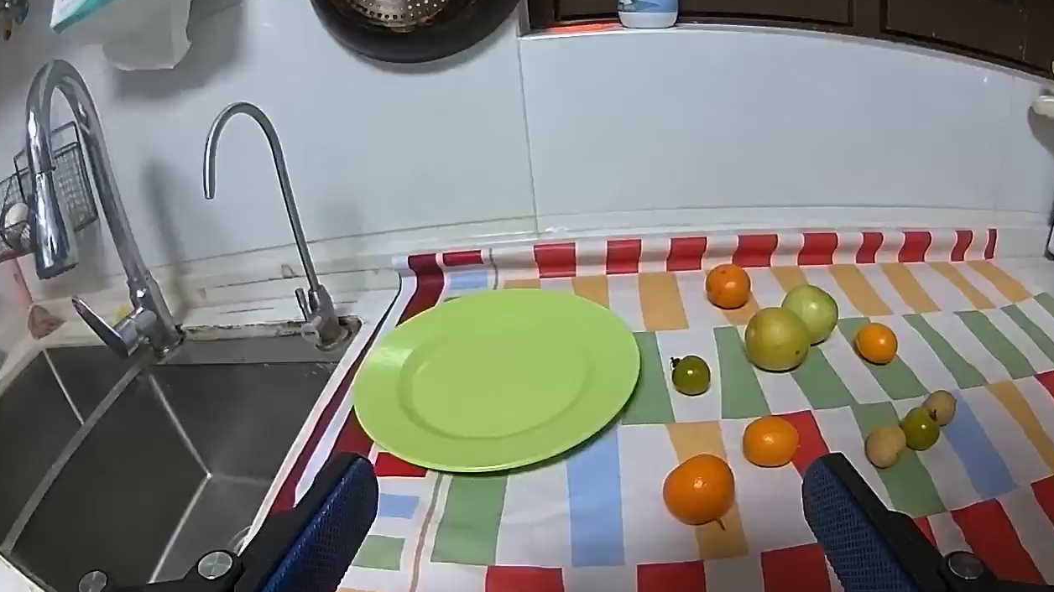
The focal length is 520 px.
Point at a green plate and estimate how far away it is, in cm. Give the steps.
Pixel: (500, 377)
Edges: (356, 414), (636, 345)
Size in pixels = sqrt((636 - 356)^2 + (414 - 345)^2) = 288 px
True size: about 21.8 cm
Distance = focal length * true size / size in pixels = 520 * 21.8 / 288 = 39.4 cm
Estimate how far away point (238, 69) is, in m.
0.42
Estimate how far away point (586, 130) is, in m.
0.48
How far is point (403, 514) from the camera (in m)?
0.28
